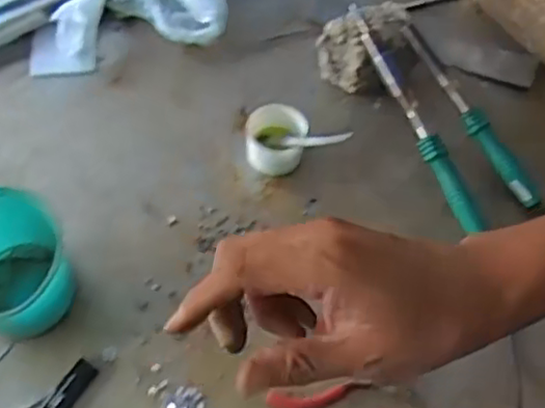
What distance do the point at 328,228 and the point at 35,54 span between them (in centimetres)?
64.7

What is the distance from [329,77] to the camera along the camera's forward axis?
860 mm

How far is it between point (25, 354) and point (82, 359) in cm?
6.6

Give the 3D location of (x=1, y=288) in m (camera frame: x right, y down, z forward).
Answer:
(-0.291, 0.090, 0.727)

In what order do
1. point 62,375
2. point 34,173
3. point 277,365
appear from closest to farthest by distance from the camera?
point 277,365 → point 62,375 → point 34,173

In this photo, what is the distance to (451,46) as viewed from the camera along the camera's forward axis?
36.75 inches

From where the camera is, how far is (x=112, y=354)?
693 millimetres

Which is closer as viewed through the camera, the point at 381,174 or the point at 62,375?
the point at 62,375

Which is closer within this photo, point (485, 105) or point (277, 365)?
point (277, 365)

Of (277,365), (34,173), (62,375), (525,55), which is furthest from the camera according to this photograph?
(525,55)

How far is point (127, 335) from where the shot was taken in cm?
70.6

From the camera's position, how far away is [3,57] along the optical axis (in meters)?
0.86

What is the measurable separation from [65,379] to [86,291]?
98 mm

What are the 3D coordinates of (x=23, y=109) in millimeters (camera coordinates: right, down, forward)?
(-301, -114, 816)

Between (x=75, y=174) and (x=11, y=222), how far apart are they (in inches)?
4.36

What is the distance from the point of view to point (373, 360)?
0.32 m

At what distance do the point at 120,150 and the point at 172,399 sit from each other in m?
0.30

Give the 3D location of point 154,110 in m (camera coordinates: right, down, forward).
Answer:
(-0.146, -0.115, 0.838)

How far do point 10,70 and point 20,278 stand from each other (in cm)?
28.5

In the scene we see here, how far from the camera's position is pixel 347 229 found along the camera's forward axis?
1.078ft

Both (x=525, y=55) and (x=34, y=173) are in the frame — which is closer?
(x=34, y=173)

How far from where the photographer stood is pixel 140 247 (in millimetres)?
750

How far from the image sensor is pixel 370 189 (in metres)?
0.81
